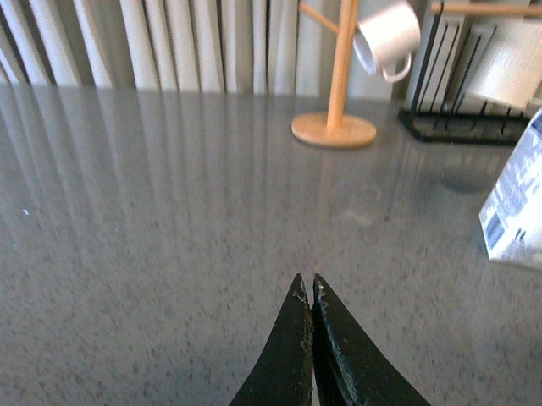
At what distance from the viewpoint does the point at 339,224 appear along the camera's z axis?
31.0cm

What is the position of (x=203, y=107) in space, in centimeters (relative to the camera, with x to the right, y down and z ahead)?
(-12.4, -18.4, 61.6)

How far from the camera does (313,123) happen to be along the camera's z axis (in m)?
0.52

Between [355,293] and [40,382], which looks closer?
[40,382]

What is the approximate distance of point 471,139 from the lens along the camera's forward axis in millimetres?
504

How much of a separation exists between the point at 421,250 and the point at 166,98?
0.56 metres

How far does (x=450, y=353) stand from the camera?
19.9cm

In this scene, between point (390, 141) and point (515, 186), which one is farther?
point (390, 141)

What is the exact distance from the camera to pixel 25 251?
0.26 m

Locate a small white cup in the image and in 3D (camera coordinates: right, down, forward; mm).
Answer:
(389, 38), at (148, -214, 422)

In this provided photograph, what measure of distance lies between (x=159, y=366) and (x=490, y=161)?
0.48 meters

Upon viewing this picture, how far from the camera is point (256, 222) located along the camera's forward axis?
0.31m

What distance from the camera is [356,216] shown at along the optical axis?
323 mm

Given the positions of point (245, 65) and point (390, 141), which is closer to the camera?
point (390, 141)

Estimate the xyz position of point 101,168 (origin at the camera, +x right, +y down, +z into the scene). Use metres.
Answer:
(-0.197, -0.046, 0.388)

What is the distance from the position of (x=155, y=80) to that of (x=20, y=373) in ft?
2.13

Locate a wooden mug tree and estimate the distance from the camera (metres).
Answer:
(334, 127), 0.500 metres

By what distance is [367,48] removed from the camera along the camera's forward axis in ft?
1.52

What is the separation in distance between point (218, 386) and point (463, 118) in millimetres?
605
